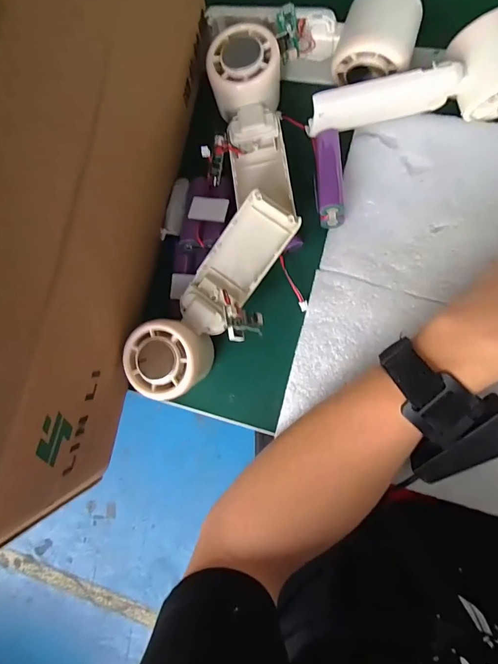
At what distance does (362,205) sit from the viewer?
0.313 meters

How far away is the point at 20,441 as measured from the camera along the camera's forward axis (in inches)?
6.90

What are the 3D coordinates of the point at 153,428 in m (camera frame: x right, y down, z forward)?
(-0.266, 0.261, 1.063)

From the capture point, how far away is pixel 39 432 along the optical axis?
0.626 ft

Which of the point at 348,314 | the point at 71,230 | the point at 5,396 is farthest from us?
the point at 348,314

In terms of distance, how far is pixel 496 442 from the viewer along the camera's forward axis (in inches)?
10.44

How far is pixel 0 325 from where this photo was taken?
13.2 centimetres

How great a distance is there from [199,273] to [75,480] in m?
0.170

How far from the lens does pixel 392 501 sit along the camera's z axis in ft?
1.418

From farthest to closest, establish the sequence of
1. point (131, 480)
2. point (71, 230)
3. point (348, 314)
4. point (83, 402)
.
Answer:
point (131, 480) → point (348, 314) → point (83, 402) → point (71, 230)

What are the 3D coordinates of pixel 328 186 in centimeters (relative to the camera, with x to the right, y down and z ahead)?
(5.8, -11.0, 29.2)

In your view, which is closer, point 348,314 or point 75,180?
point 75,180

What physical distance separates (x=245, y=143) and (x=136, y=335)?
0.177 metres

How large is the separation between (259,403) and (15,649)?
1.301m

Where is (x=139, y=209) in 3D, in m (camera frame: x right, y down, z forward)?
(-0.073, -0.082, 0.248)

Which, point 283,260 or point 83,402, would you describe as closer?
point 83,402

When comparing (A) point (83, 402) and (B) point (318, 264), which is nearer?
(A) point (83, 402)

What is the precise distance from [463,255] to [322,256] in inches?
4.01

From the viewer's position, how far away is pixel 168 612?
0.256 m

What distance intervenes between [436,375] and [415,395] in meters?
0.016

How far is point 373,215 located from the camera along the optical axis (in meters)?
0.312

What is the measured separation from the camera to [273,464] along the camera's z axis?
282 mm

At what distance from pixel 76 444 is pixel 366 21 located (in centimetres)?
36.7
